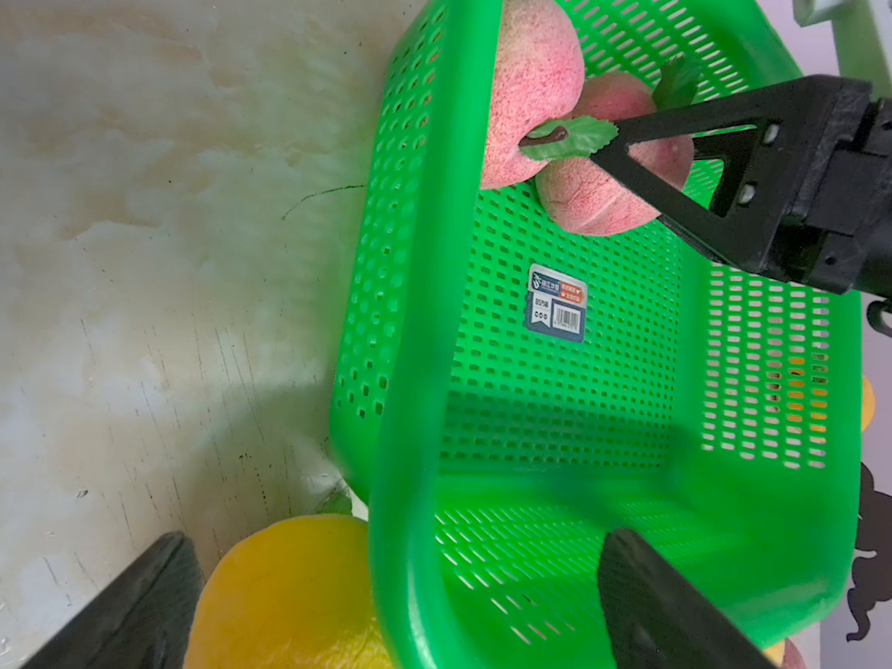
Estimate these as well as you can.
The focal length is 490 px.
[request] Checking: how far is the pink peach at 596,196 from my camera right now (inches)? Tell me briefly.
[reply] Around 9 inches.
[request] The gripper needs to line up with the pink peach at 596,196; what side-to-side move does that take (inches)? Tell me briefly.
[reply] 4 inches right.
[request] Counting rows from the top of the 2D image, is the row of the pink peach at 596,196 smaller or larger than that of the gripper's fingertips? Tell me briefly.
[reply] The row number is smaller for the pink peach at 596,196.
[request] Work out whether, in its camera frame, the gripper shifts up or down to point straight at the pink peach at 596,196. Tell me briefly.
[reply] Up, as the camera sees it.
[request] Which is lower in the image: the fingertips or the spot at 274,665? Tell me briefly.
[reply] The spot at 274,665 is lower in the image.
